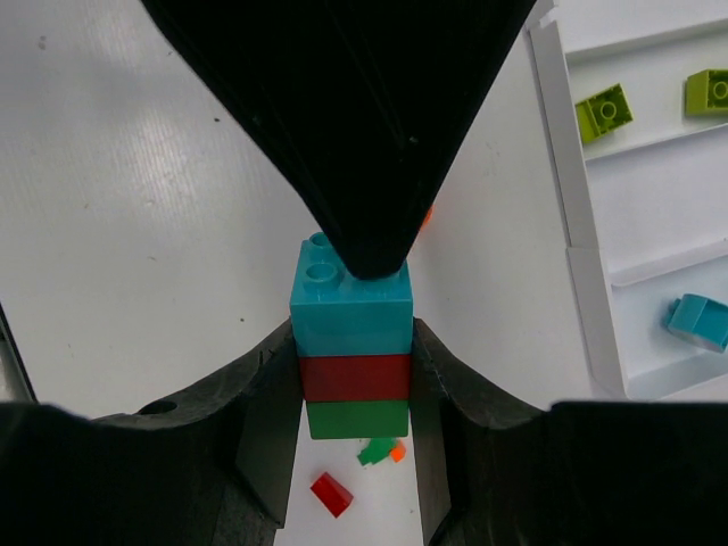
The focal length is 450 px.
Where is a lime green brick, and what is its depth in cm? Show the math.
Pixel: (706, 88)
Opposite edges: (706, 69), (706, 115)
Size in pixels = 115 - 69 = 46 px
Physical size ≈ 3.6 cm
Depth = focal length * physical size / size in pixels = 450 * 3.6 / 46 = 35.2 cm
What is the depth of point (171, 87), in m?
0.32
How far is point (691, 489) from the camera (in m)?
0.03
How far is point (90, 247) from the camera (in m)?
0.33
